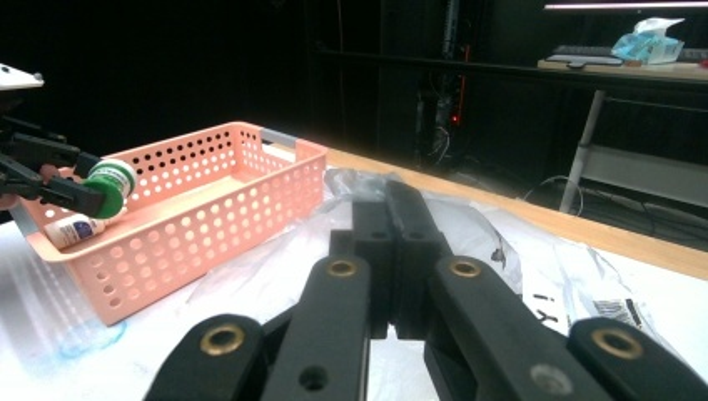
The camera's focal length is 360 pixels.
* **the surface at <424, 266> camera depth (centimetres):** 8.0
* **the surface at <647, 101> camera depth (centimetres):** 135.3
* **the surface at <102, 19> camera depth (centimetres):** 92.7
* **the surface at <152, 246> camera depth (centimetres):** 31.4
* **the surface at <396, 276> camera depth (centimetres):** 8.4
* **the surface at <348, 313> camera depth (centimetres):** 6.1
